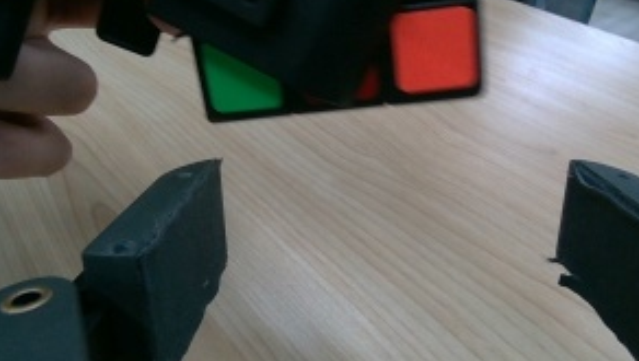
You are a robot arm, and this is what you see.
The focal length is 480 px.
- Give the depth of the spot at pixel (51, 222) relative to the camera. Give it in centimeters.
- ~22.1 centimeters.
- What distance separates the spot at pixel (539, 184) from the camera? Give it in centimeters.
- ~25.0 centimeters.
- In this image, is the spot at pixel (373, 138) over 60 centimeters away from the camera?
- No.
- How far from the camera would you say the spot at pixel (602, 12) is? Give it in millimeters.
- ~2460 millimeters.
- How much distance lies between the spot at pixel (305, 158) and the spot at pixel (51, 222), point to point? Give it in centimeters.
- ~12.3 centimeters.
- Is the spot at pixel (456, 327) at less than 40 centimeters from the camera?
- Yes.
